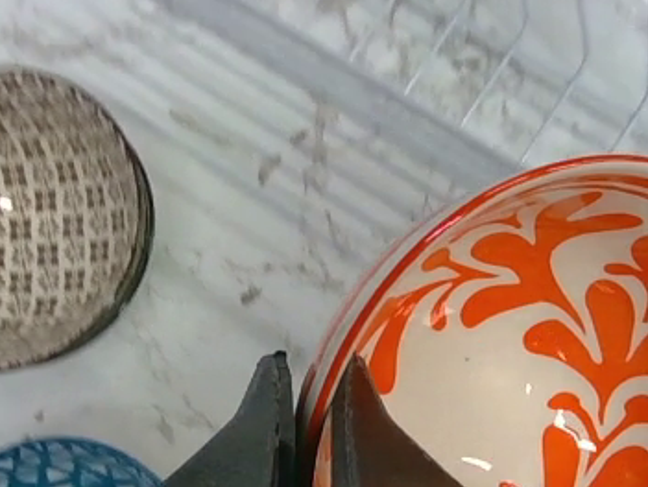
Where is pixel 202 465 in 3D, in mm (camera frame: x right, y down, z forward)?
(-15, 27, 88)

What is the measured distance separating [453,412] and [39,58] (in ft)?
0.970

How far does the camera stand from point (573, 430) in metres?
0.177

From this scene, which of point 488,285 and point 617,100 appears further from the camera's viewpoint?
point 617,100

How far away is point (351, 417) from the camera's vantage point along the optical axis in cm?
10.5

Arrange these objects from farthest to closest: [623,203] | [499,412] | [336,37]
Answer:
1. [336,37]
2. [499,412]
3. [623,203]

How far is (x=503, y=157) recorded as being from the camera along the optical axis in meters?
0.340

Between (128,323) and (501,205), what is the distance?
0.238 metres

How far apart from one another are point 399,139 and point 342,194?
0.124ft

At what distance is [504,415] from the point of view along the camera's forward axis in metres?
0.175

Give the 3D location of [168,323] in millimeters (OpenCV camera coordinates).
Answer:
(-73, 38, 338)

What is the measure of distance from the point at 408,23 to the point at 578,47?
0.267ft

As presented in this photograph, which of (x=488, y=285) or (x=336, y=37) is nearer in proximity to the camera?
(x=488, y=285)

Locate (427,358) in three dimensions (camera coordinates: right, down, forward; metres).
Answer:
(0.024, 0.027, 0.167)

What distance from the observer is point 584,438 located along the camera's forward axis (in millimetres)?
176

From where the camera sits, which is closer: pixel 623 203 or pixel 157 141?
pixel 623 203

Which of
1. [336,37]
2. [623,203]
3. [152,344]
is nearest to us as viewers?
[623,203]

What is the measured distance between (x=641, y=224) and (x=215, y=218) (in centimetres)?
22.5

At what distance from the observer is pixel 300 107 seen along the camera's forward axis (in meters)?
0.353

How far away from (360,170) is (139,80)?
4.70 inches

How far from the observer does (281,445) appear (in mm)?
96

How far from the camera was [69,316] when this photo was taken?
0.303 meters

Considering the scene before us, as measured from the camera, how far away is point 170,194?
1.147 feet
